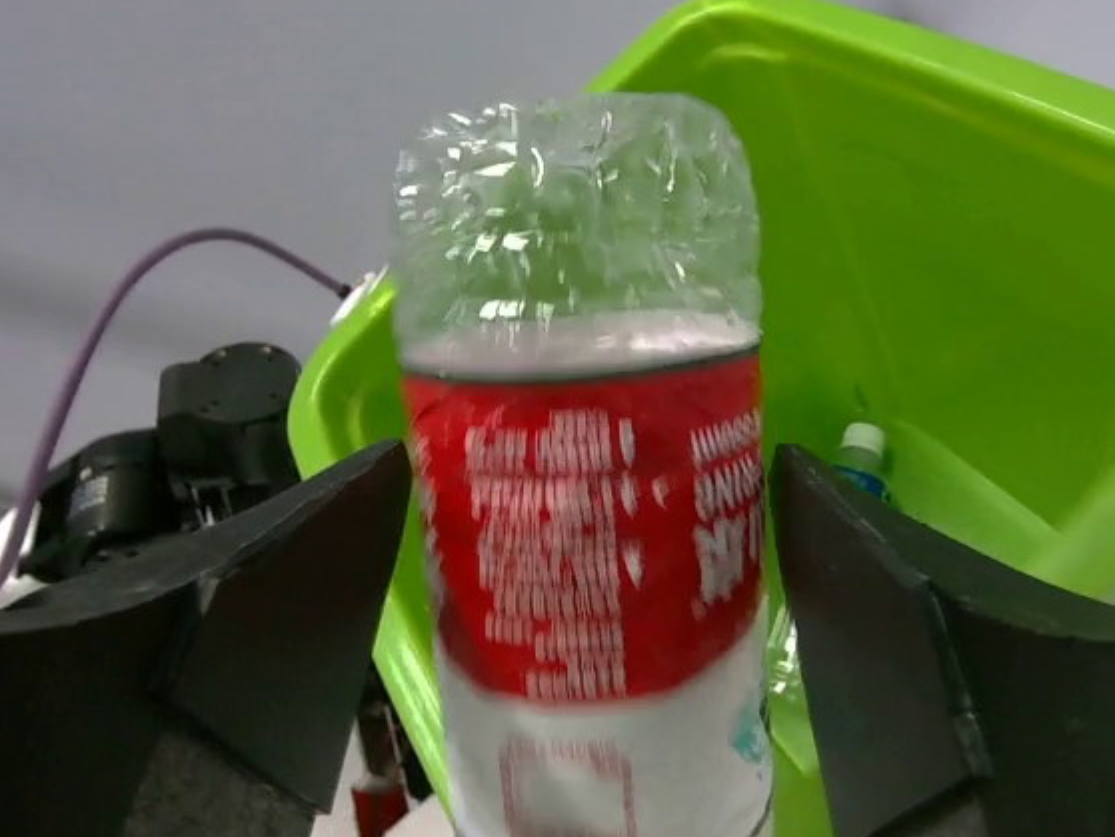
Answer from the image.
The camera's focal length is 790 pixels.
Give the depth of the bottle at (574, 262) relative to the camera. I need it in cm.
Approximately 12.8 cm.

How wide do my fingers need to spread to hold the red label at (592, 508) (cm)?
It's about 5.9 cm across.

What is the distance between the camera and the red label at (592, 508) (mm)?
Around 123 mm.

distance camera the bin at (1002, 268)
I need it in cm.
That's 34.3 cm.

